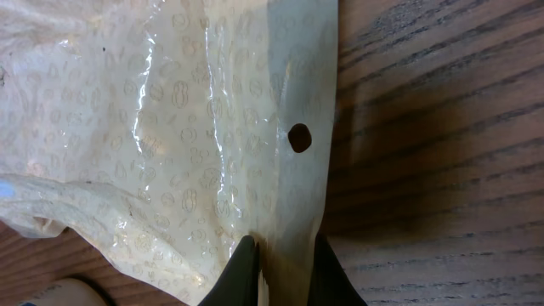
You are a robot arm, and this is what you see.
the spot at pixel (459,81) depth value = 0.08 m
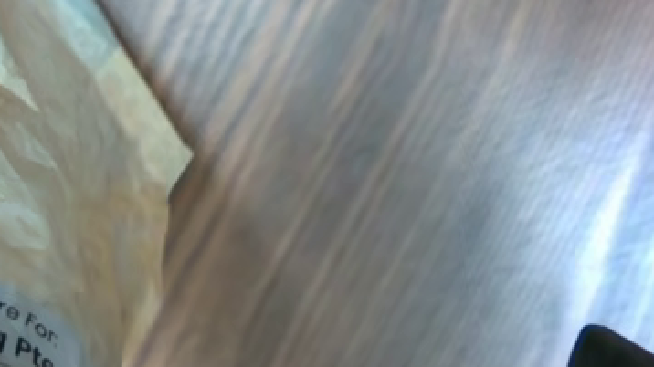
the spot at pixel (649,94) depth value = 0.21 m
